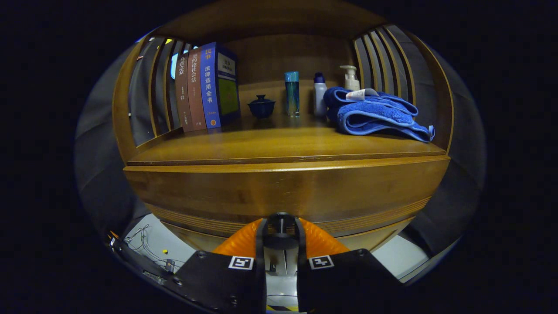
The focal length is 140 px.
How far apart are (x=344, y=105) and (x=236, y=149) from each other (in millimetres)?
159

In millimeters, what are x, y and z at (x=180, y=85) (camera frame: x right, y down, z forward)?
(-252, -221, 230)

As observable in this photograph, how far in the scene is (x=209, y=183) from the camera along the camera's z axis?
11.5cm

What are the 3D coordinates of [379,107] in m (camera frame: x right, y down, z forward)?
(0.136, -0.089, 0.150)

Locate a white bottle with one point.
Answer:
(320, 93)

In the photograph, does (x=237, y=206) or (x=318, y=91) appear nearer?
(x=237, y=206)

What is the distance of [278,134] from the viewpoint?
7.52 inches

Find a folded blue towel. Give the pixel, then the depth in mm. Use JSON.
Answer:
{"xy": [375, 113], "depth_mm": 153}

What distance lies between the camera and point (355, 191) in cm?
11.5

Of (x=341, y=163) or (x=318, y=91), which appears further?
(x=318, y=91)

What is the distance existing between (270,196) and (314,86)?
33.5 centimetres

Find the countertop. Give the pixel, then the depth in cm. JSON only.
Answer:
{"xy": [279, 146], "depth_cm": 14.6}

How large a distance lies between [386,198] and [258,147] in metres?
0.152

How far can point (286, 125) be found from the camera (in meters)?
0.246

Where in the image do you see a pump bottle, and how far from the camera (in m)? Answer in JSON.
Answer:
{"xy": [351, 78], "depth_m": 0.296}

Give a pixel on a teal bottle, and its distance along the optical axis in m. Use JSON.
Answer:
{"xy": [292, 93], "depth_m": 0.325}

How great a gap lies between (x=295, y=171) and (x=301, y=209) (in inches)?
1.76

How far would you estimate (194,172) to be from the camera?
0.112 m

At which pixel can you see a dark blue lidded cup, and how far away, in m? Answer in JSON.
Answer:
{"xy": [261, 106], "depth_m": 0.323}

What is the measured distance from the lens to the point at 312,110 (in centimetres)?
43.4

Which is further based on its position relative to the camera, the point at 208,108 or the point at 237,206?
the point at 208,108

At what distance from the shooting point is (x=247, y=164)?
121 millimetres

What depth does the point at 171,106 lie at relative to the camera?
24.2 cm
